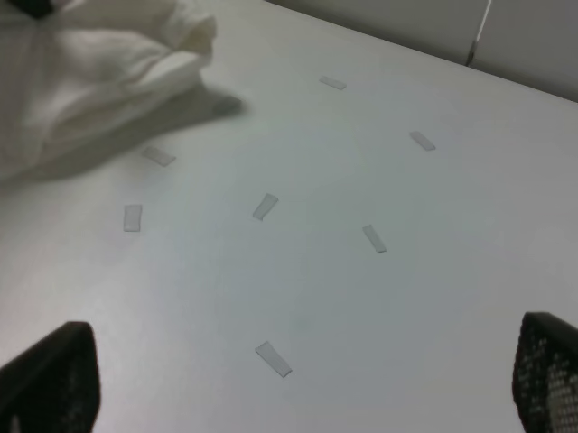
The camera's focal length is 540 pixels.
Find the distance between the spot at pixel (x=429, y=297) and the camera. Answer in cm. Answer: Approximately 41 cm.
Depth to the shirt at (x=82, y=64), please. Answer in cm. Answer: I'd say 42 cm.
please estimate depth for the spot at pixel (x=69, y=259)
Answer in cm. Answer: I'd estimate 40 cm.
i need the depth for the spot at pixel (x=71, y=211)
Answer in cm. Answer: I'd estimate 43 cm.
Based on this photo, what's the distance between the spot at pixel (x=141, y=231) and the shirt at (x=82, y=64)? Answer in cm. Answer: Best guess: 14 cm.
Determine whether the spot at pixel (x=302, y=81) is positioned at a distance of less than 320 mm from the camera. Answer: no
